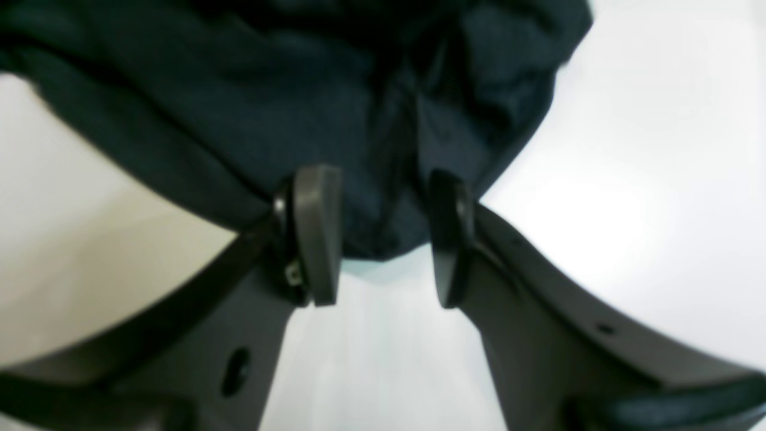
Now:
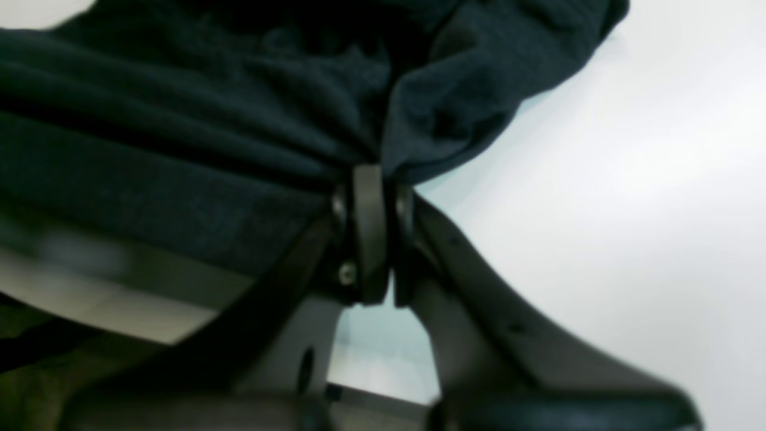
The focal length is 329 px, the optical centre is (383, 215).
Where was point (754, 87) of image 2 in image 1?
[654, 310]
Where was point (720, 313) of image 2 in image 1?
out of view
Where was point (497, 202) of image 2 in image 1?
[431, 414]
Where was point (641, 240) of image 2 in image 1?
out of view
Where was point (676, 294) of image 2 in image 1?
out of view
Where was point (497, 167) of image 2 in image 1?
[433, 381]
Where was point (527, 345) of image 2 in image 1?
on the gripper
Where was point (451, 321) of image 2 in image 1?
on the gripper
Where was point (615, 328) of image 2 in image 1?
out of view
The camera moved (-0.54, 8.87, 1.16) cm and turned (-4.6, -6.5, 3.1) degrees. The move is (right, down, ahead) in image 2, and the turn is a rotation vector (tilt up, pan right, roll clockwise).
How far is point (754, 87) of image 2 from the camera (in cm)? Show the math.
Match in image 1: (654, 310)
Lens distortion: too large to triangulate
Estimated depth ~ 14.9 cm
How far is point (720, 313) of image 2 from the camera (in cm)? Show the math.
Match in image 1: out of view, so can't triangulate
Estimated depth ~ 15.5 cm
